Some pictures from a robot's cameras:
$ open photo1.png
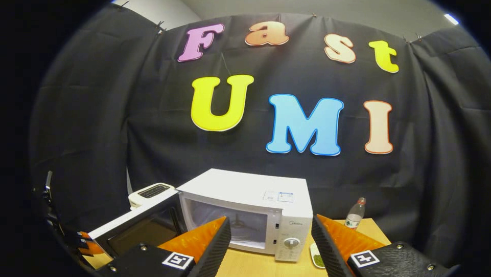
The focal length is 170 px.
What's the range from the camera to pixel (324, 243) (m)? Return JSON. {"value_m": 0.085}
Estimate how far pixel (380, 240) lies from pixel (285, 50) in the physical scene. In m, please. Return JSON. {"value_m": 1.061}
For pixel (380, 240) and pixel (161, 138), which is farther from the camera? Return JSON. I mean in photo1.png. {"value": "pixel (161, 138)"}
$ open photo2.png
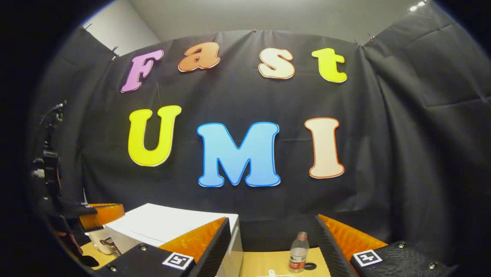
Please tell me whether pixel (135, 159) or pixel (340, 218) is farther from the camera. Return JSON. {"value": "pixel (135, 159)"}
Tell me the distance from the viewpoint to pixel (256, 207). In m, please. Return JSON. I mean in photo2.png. {"value_m": 0.612}
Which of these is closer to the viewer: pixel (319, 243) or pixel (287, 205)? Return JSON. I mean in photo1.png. {"value": "pixel (319, 243)"}
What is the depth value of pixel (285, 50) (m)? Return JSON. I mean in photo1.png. {"value_m": 0.685}
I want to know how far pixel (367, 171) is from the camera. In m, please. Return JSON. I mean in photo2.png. {"value_m": 0.590}
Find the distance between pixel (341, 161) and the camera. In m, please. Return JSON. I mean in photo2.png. {"value_m": 0.629}
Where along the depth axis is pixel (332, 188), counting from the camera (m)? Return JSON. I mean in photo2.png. {"value_m": 0.606}
